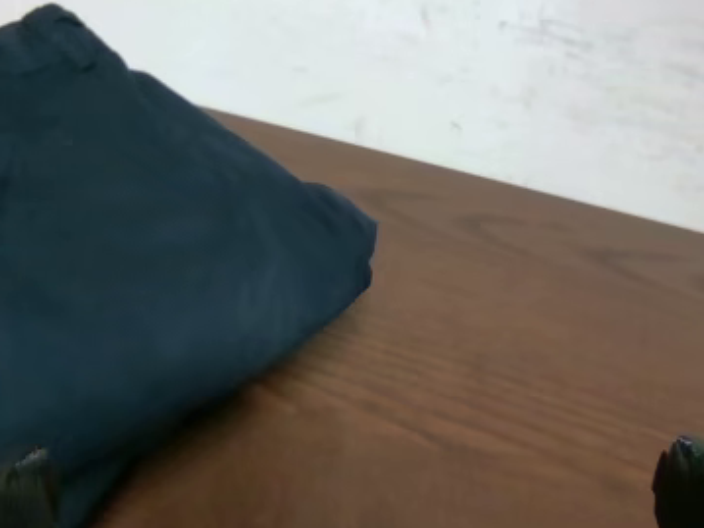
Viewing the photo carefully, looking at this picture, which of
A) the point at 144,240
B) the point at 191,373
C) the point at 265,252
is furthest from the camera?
the point at 265,252

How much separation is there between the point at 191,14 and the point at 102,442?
46.4 cm

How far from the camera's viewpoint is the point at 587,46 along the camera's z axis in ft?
1.743

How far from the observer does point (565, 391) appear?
1.244 feet

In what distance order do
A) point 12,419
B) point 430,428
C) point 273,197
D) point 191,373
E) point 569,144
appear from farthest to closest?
point 569,144 → point 430,428 → point 273,197 → point 191,373 → point 12,419

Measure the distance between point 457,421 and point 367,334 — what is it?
0.253ft

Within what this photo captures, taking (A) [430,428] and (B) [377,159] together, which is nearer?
(A) [430,428]

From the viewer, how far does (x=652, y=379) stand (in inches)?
15.91

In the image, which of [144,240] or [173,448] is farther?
[173,448]

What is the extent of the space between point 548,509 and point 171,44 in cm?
50.2

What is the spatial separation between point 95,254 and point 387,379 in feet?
0.589

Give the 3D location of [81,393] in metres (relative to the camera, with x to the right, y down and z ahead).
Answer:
(-0.084, 0.040, 0.199)

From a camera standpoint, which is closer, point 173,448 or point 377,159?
point 173,448

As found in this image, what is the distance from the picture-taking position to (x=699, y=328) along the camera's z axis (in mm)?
466

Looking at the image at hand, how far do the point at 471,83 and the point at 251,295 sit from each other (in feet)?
1.240

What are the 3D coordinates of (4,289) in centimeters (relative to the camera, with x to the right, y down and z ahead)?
(-11.3, 0.8, 20.8)

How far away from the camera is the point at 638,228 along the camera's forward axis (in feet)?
1.918

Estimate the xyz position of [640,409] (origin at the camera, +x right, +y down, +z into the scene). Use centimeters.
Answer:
(17.2, 8.7, 37.9)

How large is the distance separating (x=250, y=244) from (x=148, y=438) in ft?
0.295

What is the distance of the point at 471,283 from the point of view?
0.456m

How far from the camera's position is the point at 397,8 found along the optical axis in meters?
0.541

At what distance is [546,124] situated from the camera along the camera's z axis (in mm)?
572

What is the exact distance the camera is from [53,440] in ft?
0.634
